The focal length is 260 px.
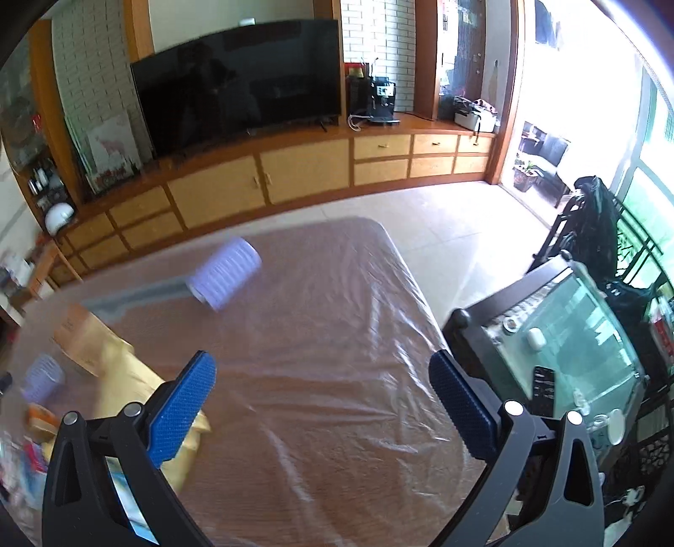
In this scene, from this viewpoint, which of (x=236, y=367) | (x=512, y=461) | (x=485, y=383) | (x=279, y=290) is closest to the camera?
(x=512, y=461)

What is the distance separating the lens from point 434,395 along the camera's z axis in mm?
170

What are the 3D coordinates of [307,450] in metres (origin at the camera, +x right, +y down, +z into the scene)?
(-0.013, 0.112, 0.151)

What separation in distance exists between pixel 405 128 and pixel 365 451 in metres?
1.869

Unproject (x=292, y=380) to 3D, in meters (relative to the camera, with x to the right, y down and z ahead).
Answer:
(-0.025, 0.072, 0.185)

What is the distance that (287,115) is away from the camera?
138.1cm

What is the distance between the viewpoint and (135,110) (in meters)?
1.157

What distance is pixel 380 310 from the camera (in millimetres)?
223

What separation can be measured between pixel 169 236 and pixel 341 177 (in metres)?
1.245

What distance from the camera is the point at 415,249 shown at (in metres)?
1.433

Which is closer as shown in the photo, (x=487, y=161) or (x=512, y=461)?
(x=512, y=461)

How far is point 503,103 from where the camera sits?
4.518 feet

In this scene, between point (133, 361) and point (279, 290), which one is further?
point (279, 290)

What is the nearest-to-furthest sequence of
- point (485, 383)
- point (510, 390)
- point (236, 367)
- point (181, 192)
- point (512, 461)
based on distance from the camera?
point (512, 461), point (485, 383), point (236, 367), point (510, 390), point (181, 192)

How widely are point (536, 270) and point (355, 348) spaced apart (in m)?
0.749

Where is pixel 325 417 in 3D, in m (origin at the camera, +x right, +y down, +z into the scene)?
(-0.001, 0.093, 0.166)

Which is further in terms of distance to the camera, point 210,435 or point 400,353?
point 400,353

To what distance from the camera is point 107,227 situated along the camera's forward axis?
1.250 m

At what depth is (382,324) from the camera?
214mm

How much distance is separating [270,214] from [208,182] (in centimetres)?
48.5

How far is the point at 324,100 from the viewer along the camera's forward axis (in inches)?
53.24

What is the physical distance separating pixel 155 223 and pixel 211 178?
1.625ft

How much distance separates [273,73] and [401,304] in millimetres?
1597
